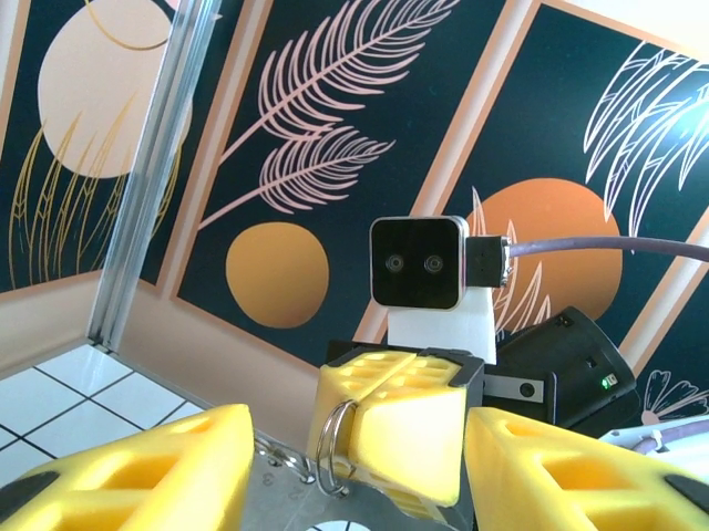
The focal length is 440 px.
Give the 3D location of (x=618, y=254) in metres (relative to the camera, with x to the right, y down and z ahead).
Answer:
(0.367, -0.018, 0.599)

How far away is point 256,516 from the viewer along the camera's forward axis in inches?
21.49

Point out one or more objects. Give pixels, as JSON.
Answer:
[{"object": "pinched ring", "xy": [332, 443]}]

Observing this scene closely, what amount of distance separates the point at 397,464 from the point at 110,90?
0.64 meters

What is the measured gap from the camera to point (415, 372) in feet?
0.49

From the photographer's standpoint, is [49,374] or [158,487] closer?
[158,487]

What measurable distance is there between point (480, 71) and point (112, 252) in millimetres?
639

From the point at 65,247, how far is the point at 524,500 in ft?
2.38

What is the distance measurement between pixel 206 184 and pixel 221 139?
75 mm

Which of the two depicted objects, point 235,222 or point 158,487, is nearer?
point 158,487

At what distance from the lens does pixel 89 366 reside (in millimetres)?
669

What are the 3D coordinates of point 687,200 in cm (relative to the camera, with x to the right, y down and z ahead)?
(43.9, -8.8, 56.8)

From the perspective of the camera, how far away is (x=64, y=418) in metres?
0.56

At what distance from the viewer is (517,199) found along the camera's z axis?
612 mm

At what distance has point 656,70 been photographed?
547 millimetres

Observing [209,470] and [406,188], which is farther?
[406,188]

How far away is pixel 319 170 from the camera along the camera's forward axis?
0.67 metres

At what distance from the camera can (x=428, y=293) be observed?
0.661 feet
